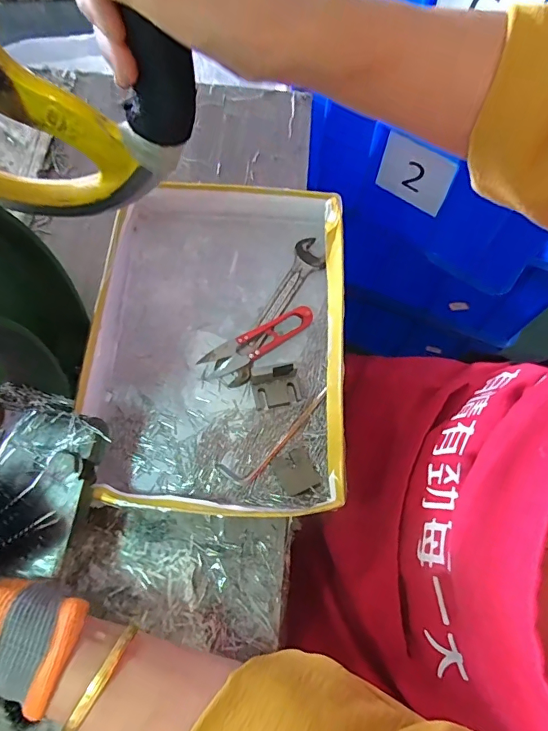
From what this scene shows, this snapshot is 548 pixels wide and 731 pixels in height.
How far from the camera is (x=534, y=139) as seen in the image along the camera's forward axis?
0.27 meters

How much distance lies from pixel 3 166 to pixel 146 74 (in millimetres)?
348

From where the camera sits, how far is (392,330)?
107.4cm

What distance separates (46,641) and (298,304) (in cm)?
33.2

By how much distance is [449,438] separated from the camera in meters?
0.37

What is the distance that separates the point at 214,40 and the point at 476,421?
0.31m

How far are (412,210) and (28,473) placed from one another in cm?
59.9

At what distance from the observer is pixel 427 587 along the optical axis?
0.33 m

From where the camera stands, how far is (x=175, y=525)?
0.37m

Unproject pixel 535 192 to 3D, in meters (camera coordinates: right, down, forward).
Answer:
(0.162, -0.106, 0.289)

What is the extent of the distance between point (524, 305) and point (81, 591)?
2.795ft

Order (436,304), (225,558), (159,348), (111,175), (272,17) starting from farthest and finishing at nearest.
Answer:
(436,304)
(159,348)
(225,558)
(111,175)
(272,17)

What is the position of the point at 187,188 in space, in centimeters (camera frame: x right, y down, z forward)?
(-8.3, -17.0, 45.3)

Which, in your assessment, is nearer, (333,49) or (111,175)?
(333,49)

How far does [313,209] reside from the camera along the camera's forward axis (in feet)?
1.53

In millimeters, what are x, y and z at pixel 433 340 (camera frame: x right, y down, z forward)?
(369, -55, 1052)

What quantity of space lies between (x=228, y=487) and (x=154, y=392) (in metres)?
0.11

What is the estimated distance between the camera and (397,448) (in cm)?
44.1

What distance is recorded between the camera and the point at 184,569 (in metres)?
0.35

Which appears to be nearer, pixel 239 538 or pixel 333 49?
pixel 333 49

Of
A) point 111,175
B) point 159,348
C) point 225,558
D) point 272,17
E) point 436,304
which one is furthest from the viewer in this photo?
point 436,304

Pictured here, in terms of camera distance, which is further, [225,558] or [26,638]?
[225,558]

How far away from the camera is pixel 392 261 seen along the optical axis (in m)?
0.84
